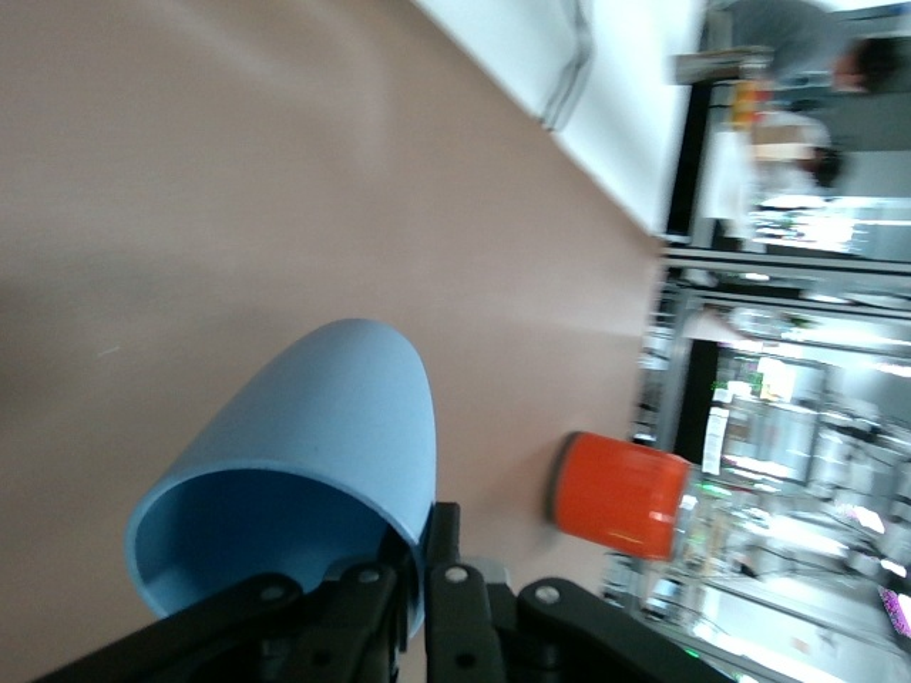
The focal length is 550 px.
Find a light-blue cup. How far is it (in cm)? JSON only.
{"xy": [318, 461], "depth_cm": 12.1}
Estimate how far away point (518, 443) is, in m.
0.774
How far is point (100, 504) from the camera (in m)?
0.302
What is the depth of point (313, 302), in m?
0.410
